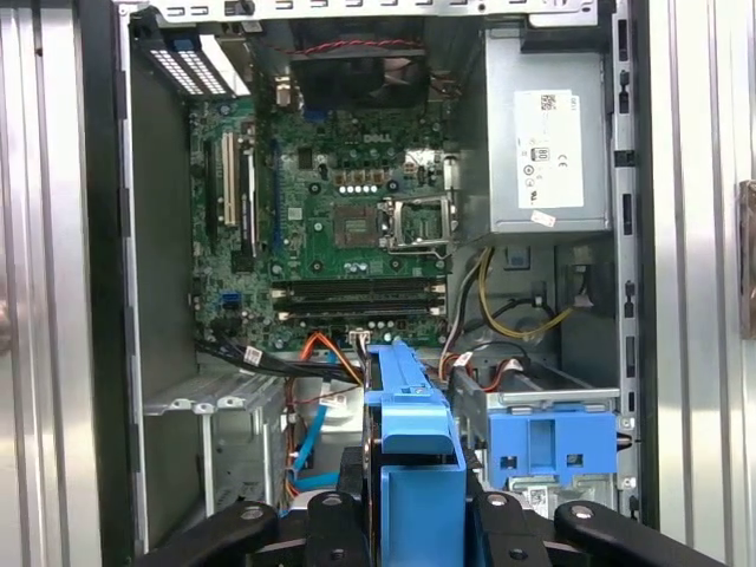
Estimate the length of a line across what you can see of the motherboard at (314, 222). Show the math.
True span ≈ 24.7 cm
Edges: (192, 225), (452, 219)
Span in the image = √((452 - 192)² + (225 - 219)²) = 260 px
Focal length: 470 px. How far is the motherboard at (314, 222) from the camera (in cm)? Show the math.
Depth = focal length × true span / span in the image = 470 × 24.7 / 260 = 44.6 cm
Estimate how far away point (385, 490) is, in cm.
11.7
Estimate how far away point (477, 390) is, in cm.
31.8
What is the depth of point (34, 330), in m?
0.47
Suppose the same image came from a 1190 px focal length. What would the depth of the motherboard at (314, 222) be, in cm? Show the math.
Depth = focal length × true span / span in the image = 1190 × 24.7 / 260 = 113.0 cm
